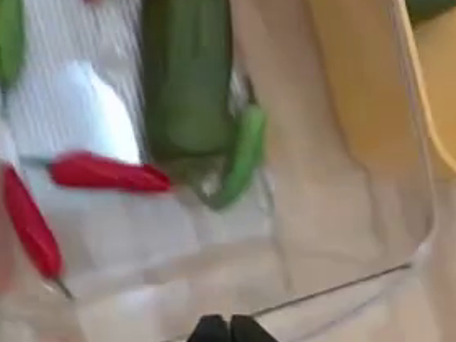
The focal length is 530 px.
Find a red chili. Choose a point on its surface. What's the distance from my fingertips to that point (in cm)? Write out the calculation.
Where the fingertips would meet: pixel (228, 341), depth ≈ 10.9 cm
Red chili: pixel (84, 169), depth ≈ 24.5 cm
Ahead = object depth - fingertip depth = 24.5 - 10.9 = 13.6 cm
Right of the fingertips ≈ -5.3 cm
Down from the fingertips ≈ -5.6 cm
Straight-line distance = √(ahead² + right² + down²) = √(13.6² + (-5.3)² + (-5.6)²) = 15.6 cm
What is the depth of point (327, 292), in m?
0.28
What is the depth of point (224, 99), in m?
0.23
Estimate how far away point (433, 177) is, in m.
0.22
